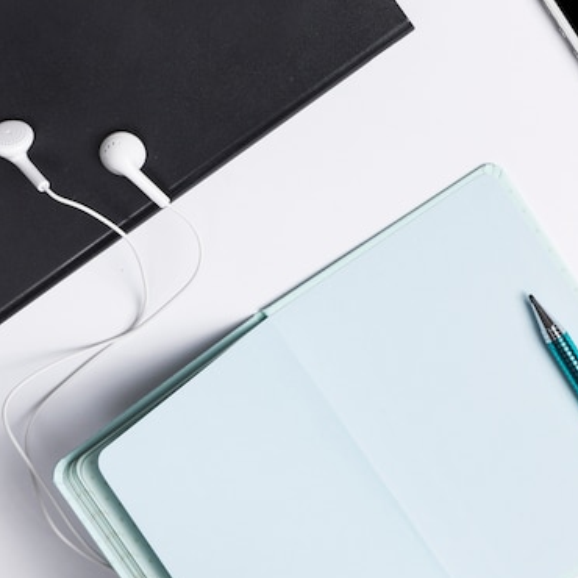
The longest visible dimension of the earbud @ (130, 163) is three centimetres.
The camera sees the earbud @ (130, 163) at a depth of fifty-five centimetres.
